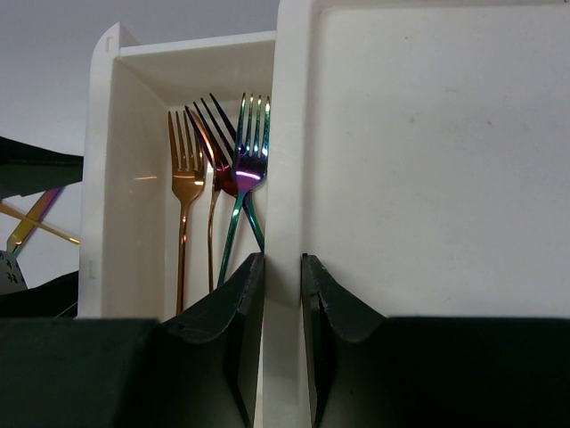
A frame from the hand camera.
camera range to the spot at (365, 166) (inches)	6
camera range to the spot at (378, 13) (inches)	6
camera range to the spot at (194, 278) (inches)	9
